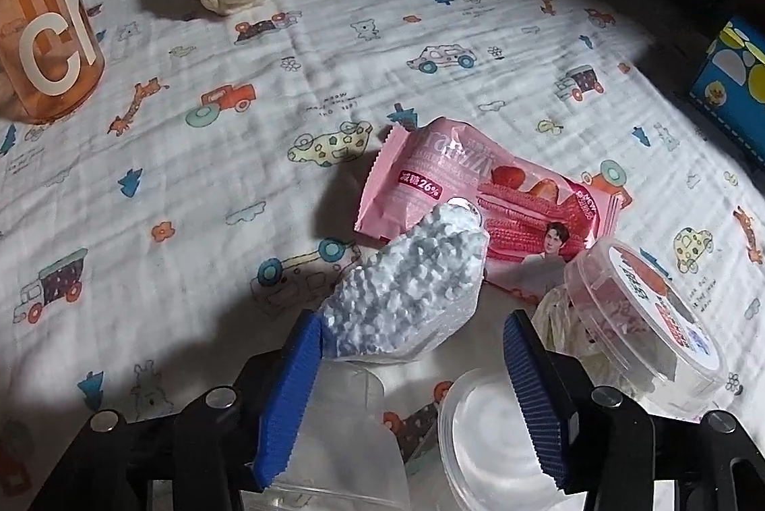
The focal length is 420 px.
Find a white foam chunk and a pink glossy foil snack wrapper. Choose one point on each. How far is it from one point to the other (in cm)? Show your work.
White foam chunk: pixel (412, 292), depth ≈ 11.8 cm
Pink glossy foil snack wrapper: pixel (540, 216), depth ≈ 20.2 cm
Difference across the image ≈ 6.8 cm
Depth difference = 20.2 − 11.8 = 8.4 cm
Total distance = √(difference across the image² + depth difference²) = √(6.8² + 8.4²) = 10.8 cm
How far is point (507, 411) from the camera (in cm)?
13.2
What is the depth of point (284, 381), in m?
0.084
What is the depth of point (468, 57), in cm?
28.5
